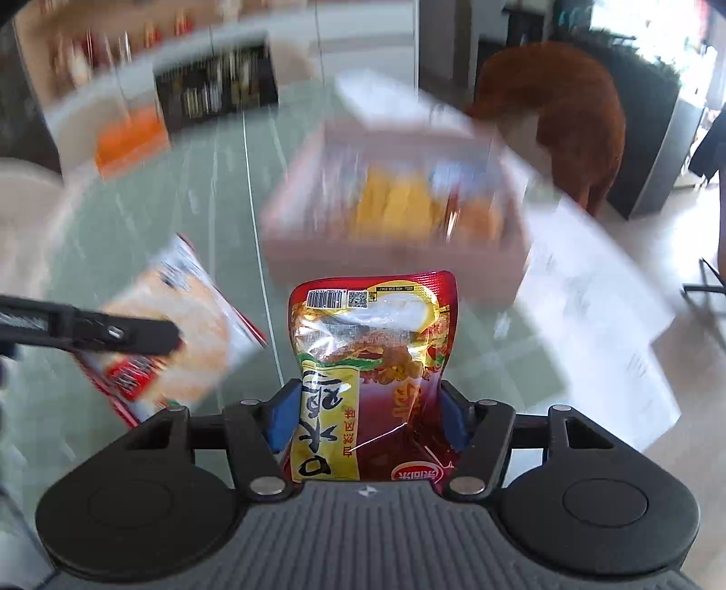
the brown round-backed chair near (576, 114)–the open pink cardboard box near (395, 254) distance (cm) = 79.8
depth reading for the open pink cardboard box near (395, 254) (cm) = 24.4
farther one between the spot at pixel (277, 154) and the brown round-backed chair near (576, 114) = brown round-backed chair near (576, 114)
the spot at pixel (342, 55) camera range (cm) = 114.9
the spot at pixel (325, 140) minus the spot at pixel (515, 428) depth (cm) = 28.6
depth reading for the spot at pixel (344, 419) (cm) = 11.7
